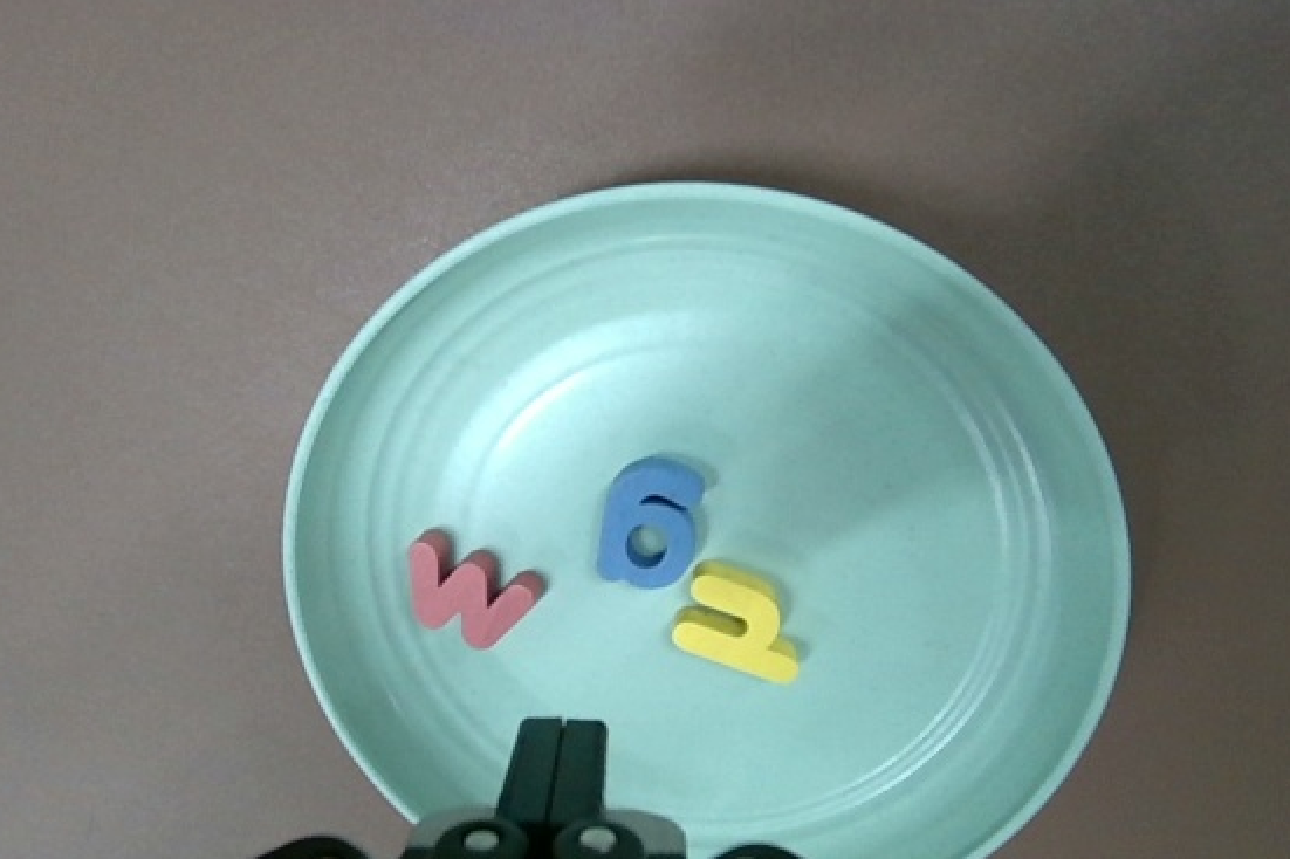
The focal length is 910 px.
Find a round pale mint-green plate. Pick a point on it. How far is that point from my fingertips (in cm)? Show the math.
Where the fingertips would meet: at (561, 800), depth ≈ 16.4 cm
Round pale mint-green plate: at (900, 457), depth ≈ 21.8 cm
Forward = object depth - fingertip depth = 21.8 - 16.4 = 5.4 cm
Right of the fingertips ≈ 7.8 cm
Down from the fingertips ≈ -6.2 cm
Total distance = sqrt(forward^2 + right^2 + down^2) = sqrt(5.4^2 + 7.8^2 + (-6.2)^2) = 11.3 cm
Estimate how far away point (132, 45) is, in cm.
21.7
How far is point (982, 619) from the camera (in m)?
0.23
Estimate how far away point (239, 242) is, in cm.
22.9
